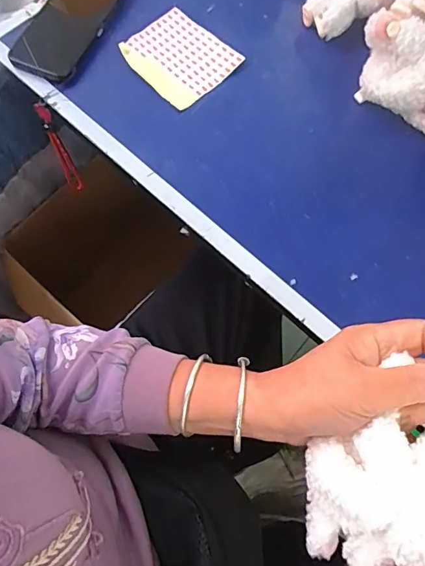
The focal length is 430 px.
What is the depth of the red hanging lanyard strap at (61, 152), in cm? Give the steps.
Opposite edges: (39, 102), (79, 190)
Actual size ≈ 12.7 cm
Apparent size = √((79 − 39)² + (190 − 102)²) = 97 px
Depth = focal length × actual size / apparent size = 430 × 12.7 / 97 = 56.3 cm
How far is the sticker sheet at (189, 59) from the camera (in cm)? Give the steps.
Opposite edges: (148, 25), (215, 88)
Actual size ≈ 10.6 cm
Apparent size = √((215 − 148)² + (88 − 25)²) = 92 px
Depth = focal length × actual size / apparent size = 430 × 10.6 / 92 = 49.5 cm
